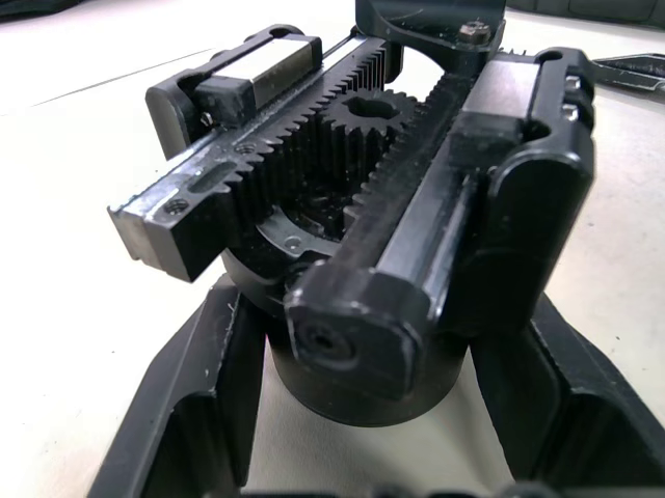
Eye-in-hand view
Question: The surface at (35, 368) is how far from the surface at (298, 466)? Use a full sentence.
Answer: In the real scene, the surface at (298, 466) and the surface at (35, 368) are separated by 69 millimetres, point to point.

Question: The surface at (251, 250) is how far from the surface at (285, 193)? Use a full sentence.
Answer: In the real scene, the surface at (285, 193) and the surface at (251, 250) are separated by 11 millimetres, point to point.

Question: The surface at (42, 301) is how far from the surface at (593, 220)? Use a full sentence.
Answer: In the real scene, the surface at (593, 220) and the surface at (42, 301) are separated by 172 millimetres, point to point.

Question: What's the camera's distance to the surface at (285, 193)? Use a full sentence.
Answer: The surface at (285, 193) sits 67 millimetres from the camera.

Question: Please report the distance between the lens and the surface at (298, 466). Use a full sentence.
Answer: The depth of the surface at (298, 466) is 84 millimetres.

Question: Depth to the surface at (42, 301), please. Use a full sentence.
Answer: The surface at (42, 301) lies at roughly 115 millimetres from the camera.

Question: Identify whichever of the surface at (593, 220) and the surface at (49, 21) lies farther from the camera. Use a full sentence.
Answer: Of the surface at (593, 220) and the surface at (49, 21), the one farther from the camera is the surface at (49, 21).

